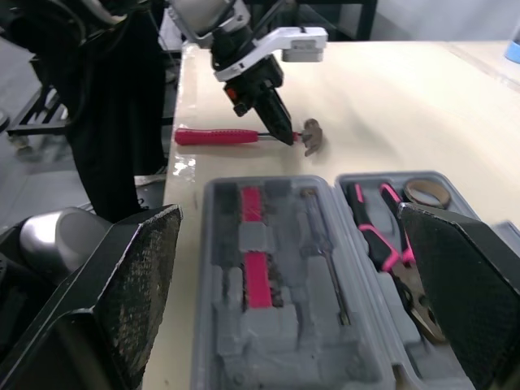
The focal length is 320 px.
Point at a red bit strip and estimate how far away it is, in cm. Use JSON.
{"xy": [255, 260], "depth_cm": 24.3}
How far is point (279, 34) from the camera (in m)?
0.300
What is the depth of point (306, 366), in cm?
19.4
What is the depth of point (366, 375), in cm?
18.7
